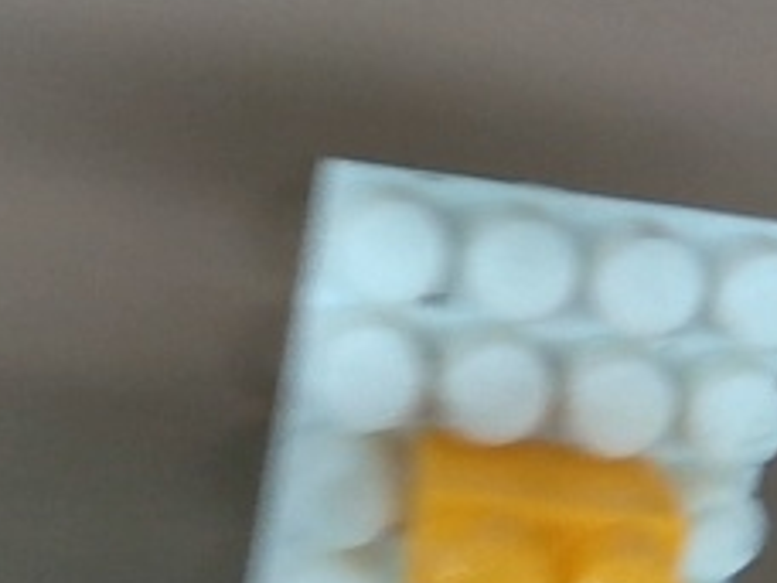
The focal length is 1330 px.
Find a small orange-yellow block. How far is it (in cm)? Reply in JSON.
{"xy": [529, 536], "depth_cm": 29.7}
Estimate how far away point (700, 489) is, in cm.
33.9
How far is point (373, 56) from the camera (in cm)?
31.6
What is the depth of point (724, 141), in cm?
33.2
